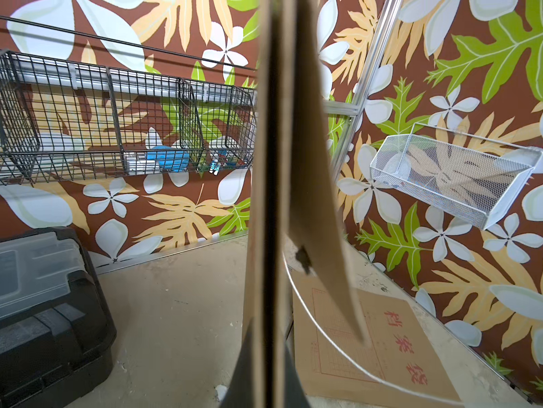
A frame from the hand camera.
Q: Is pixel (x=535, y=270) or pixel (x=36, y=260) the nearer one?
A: Pixel (x=36, y=260).
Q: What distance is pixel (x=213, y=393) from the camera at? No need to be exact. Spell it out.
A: Thirty-eight centimetres.
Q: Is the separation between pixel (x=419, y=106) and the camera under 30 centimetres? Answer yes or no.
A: No.
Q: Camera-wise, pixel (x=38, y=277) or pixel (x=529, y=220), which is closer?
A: Pixel (x=38, y=277).
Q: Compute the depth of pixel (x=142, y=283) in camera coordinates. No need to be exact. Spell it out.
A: Fifty-one centimetres.
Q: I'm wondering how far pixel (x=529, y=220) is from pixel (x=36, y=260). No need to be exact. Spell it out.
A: Eighty-eight centimetres.
